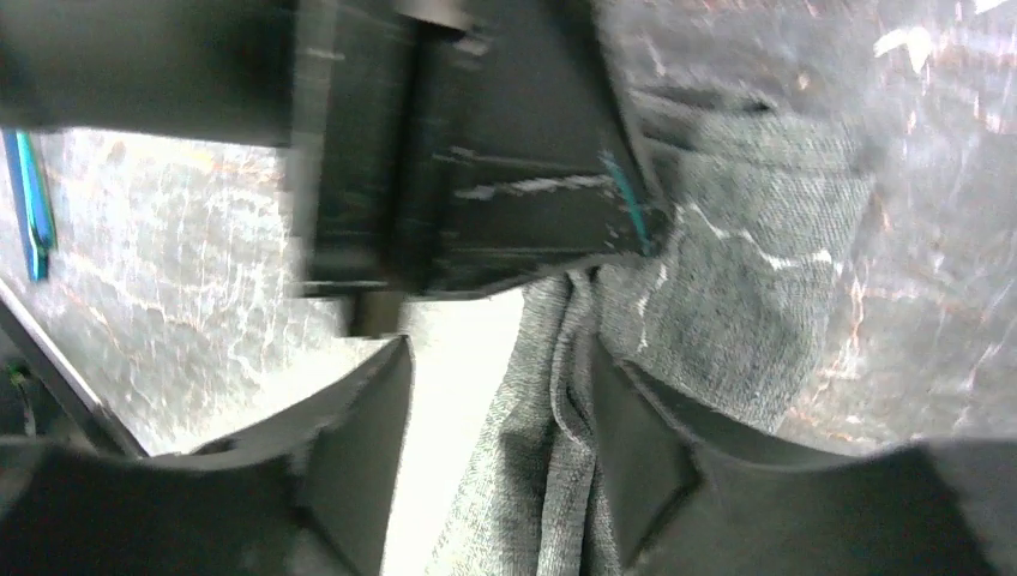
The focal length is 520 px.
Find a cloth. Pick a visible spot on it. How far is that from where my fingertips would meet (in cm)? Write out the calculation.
Where the fingertips would meet: pixel (500, 348), depth: about 15.0 cm
Cloth: pixel (711, 312), depth: about 14.3 cm
Ahead = object depth - fingertip depth = 14.3 - 15.0 = -0.7 cm
Right of the fingertips: about 5.9 cm
Down from the fingertips: about -1.0 cm
Total distance = sqrt(ahead^2 + right^2 + down^2) = sqrt((-0.7)^2 + 5.9^2 + (-1.0)^2) = 6.0 cm
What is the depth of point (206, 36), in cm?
6.4
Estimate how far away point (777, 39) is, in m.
0.148
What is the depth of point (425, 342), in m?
0.207
